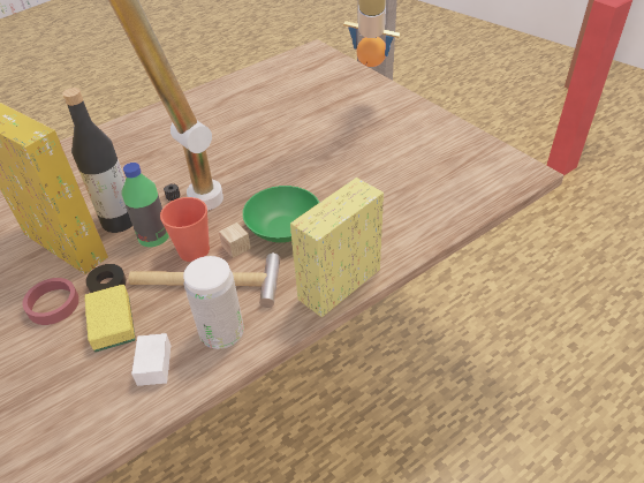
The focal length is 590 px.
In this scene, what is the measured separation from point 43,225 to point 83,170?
129 mm

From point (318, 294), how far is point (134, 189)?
0.398m

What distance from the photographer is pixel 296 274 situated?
1006 millimetres

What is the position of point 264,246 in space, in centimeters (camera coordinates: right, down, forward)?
(-11.4, 1.0, 115.8)

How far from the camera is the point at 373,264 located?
3.515ft

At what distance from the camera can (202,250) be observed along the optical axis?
1.122m

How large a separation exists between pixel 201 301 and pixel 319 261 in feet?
0.636

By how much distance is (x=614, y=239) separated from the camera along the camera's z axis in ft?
6.879

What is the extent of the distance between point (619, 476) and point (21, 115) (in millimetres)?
1573

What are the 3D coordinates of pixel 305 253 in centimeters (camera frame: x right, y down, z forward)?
(-2.7, 1.9, 94.1)

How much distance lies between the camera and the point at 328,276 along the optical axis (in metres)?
0.972

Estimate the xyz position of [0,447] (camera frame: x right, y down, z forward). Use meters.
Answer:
(-0.485, 0.311, 0.866)

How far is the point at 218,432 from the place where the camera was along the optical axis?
1.611 metres

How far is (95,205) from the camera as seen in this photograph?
116.1 centimetres

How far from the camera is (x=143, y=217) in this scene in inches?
43.78

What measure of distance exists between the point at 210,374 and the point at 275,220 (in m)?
0.373

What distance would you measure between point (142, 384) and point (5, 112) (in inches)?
20.37

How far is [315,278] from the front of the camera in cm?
96.4
